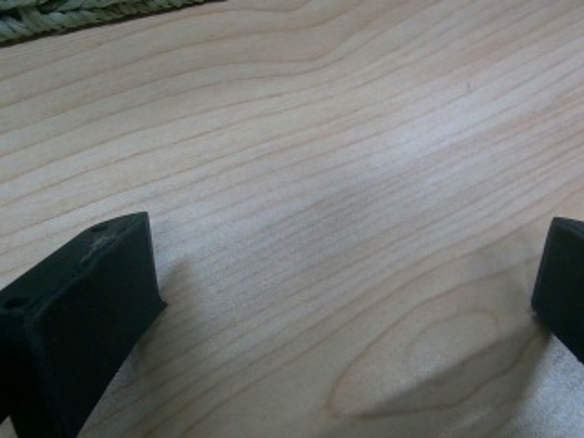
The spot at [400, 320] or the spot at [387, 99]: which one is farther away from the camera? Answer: the spot at [387, 99]
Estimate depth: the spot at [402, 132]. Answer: 118mm
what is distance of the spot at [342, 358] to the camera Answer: 92mm
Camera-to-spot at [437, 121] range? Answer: 119mm
